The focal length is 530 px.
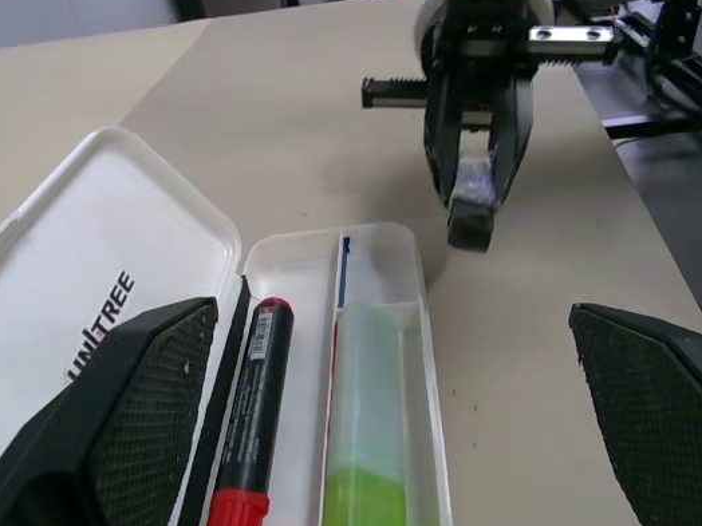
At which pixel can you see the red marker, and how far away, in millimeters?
(243, 462), 182 millimeters

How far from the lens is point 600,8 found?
286mm

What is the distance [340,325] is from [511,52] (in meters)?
0.14

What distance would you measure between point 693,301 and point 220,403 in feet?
0.68

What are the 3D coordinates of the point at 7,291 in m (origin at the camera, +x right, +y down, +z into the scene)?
(-0.108, 0.009, 0.167)

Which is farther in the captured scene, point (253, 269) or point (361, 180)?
point (361, 180)

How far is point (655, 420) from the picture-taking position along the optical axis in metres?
0.07

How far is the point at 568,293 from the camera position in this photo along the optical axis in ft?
0.79

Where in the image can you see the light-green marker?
(369, 457)

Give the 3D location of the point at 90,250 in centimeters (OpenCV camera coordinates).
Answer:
(-9.8, -0.4, 20.0)

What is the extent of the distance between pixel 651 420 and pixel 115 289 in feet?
0.60

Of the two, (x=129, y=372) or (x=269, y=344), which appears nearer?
(x=129, y=372)

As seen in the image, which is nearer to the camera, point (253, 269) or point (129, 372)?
point (129, 372)

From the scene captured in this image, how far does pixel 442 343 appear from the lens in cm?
23.0

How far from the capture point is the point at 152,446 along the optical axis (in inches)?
2.83

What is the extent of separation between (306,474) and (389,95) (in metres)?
0.18

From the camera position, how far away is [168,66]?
58.2 centimetres

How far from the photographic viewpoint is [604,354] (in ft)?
0.30

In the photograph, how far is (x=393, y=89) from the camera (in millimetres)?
265
